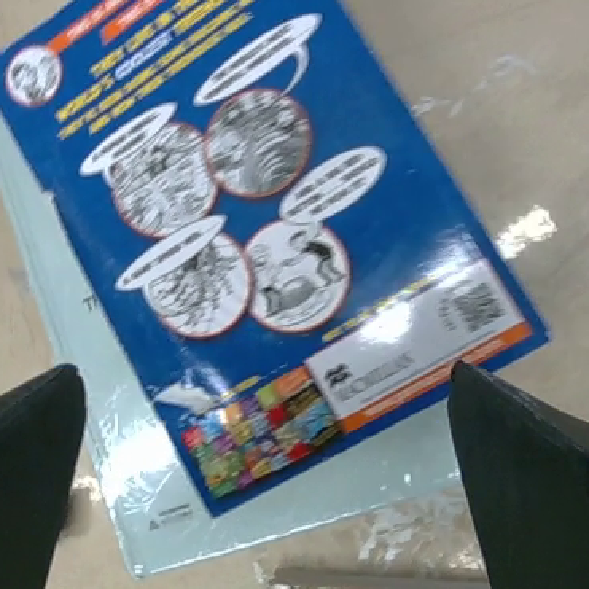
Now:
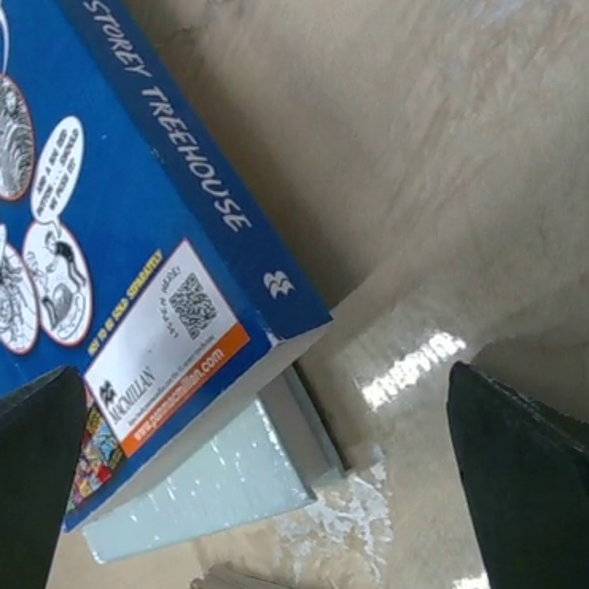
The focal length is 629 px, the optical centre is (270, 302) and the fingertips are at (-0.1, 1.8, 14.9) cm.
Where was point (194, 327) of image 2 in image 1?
[475, 322]
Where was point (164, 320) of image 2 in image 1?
[440, 316]
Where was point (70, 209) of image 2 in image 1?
[342, 217]
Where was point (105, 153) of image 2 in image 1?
[409, 183]
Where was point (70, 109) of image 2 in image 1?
[374, 141]
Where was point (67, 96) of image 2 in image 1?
[372, 131]
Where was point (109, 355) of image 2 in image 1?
[352, 342]
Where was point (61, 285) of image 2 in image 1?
[301, 278]
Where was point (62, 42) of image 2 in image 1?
[378, 92]
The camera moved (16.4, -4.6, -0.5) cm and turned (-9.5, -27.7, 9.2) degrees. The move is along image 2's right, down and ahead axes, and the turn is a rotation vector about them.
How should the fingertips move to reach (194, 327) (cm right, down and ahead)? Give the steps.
Match in image 1: (475, 322)
Lens distortion: small
Corrected for the turn = (475, 322) rotated by (9.5, 27.7, -9.2) degrees = (913, 126)
Disparity in x = 913 - 194 = 719 px
Pixels from centre = 913 - 270 = 643 px
Depth = (focal length * move right - pixels from centre * move ahead) / disparity = (629 * 16.4 - 643 * (-0.5)) / 719 = (10315.6 - (-321.5)) / 719 = 10637.1 / 719 = 14.8 cm
Right of the camera = (x - centre x) * depth / focal length = (194 - 270) * 14.8 / 629 = -1.8 cm
Down from the camera = (y - centre y) * depth / focal length = (327 - 302) * 14.8 / 629 = 0.6 cm
Offset = (right, down, depth) - fingertips = (-1.8, 0.6, 14.8) - (-0.1, 1.8, 14.9) = (-1.7, -1.2, -0.1) cm
Between the fingers? maybe
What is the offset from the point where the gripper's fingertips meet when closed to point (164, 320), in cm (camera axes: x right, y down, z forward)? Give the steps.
Match in image 1: (440, 316)
Lens distortion: small
Corrected for the turn = (440, 316) rotated by (9.5, 27.7, -9.2) degrees = (849, 129)
Disparity in x = 849 - 164 = 685 px
Pixels from centre = 849 - 270 = 579 px
Depth = (focal length * move right - pixels from centre * move ahead) / disparity = (629 * 16.4 - 579 * (-0.5)) / 685 = (10315.6 - (-289.5)) / 685 = 10605.1 / 685 = 15.5 cm
Right of the camera = (x - centre x) * depth / focal length = (164 - 270) * 15.5 / 629 = -2.6 cm
Down from the camera = (y - centre y) * depth / focal length = (320 - 302) * 15.5 / 629 = 0.4 cm
Offset = (right, down, depth) - fingertips = (-2.6, 0.4, 15.5) - (-0.1, 1.8, 14.9) = (-2.5, -1.4, 0.6) cm
Between the fingers? maybe
